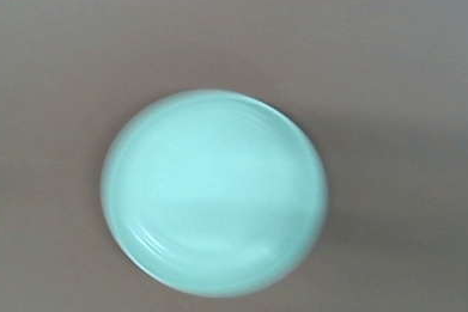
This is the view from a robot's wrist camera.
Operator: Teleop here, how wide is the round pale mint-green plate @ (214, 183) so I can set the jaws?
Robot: 7.9 in
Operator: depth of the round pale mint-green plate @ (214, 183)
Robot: 17.3 in
